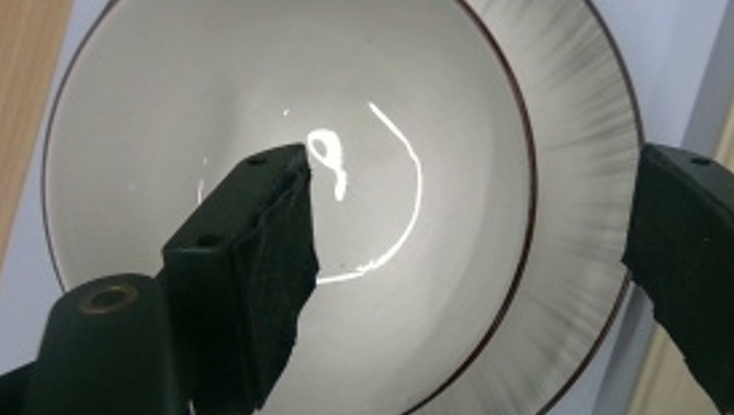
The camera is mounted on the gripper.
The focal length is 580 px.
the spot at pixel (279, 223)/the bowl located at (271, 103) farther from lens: bowl located at (271, 103)
